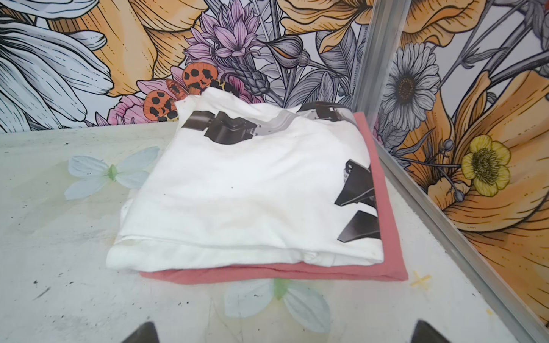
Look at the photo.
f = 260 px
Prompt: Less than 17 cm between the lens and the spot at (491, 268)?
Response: no

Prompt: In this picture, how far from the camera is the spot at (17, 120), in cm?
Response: 40.2 cm

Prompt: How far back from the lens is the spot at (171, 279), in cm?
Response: 20.9 cm

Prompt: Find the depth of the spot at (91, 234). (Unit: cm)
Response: 24.6 cm

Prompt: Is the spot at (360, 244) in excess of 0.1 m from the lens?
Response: yes

